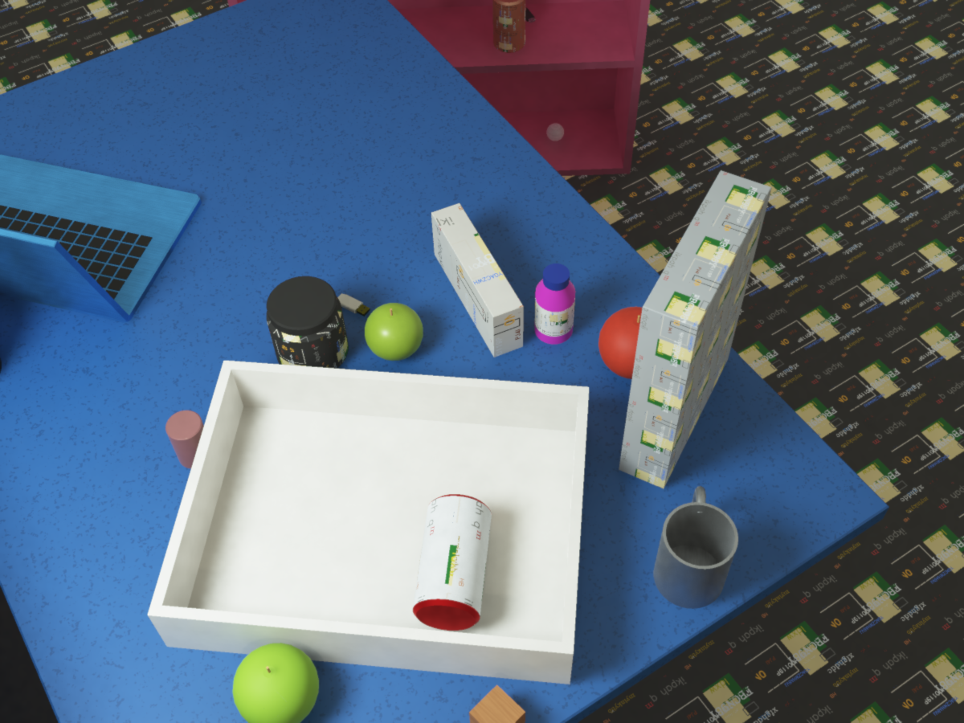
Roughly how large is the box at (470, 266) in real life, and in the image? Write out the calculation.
Physical span: about 19.5 cm
Edges: (438, 210), (518, 348)
Span in pixels = sqrt((518 - 438)^2 + (348 - 210)^2) = 160 px
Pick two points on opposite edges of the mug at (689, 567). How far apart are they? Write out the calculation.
Physical span: about 10.8 cm
Edges: (677, 605), (710, 505)
Span in pixels = sqrt((710 - 677)^2 + (605 - 505)^2) = 105 px
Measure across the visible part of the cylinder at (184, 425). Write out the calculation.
Physical span: about 4.9 cm
Edges: (176, 454), (189, 410)
Span in pixels = sqrt((189 - 176)^2 + (454 - 410)^2) = 46 px
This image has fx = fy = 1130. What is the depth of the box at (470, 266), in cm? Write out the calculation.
Distance = focal length * physical span / span in pixels = 1130 * 19.5 / 160 = 137.7 cm
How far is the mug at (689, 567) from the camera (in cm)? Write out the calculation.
Distance = focal length * physical span / span in pixels = 1130 * 10.8 / 105 = 116.2 cm
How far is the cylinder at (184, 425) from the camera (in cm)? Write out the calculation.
Distance = focal length * physical span / span in pixels = 1130 * 4.9 / 46 = 120.4 cm
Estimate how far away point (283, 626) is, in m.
1.06
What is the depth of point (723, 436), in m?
1.26
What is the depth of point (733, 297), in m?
1.15
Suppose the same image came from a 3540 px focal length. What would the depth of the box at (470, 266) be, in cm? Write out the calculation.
Distance = focal length * physical span / span in pixels = 3540 * 19.5 / 160 = 431.4 cm
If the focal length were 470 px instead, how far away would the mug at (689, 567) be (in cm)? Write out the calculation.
Distance = focal length * physical span / span in pixels = 470 * 10.8 / 105 = 48.3 cm
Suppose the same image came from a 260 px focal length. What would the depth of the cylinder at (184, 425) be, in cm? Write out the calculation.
Distance = focal length * physical span / span in pixels = 260 * 4.9 / 46 = 27.7 cm
